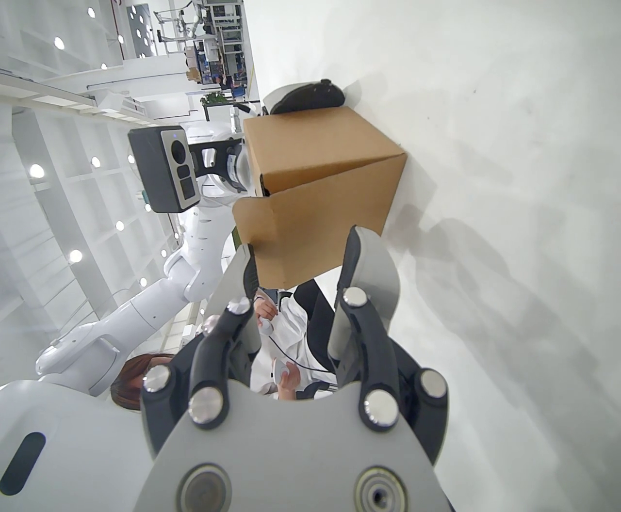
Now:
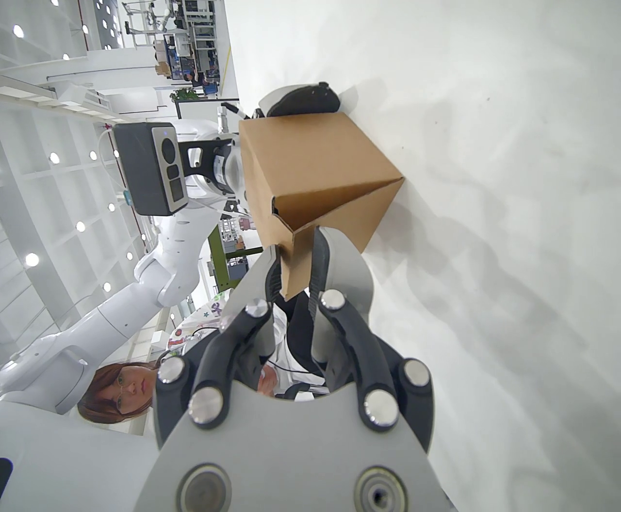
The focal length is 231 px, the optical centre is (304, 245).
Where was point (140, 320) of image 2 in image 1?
[168, 313]
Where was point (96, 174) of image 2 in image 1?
[133, 177]
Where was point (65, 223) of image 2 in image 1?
[106, 223]
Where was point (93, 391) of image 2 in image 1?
[125, 380]
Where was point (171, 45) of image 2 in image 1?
[201, 51]
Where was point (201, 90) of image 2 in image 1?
[229, 93]
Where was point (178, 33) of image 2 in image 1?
[207, 38]
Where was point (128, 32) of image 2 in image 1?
[160, 40]
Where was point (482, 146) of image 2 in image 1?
[478, 134]
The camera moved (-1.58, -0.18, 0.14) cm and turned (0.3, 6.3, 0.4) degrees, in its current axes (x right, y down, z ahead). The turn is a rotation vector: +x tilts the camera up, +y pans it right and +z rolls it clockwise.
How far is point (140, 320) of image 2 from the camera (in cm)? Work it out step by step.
Same point in image 1: (168, 313)
Lens distortion: small
Without the rotation = (168, 313) rotated by (-0.3, -6.3, -0.4) degrees = (132, 321)
Shift in x = 132 - 140 = -8 px, too small to triangulate
Depth ≈ 44.5 cm
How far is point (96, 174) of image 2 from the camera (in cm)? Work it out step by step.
Same point in image 1: (133, 177)
Lens distortion: too large to triangulate
Depth ≈ 544.8 cm
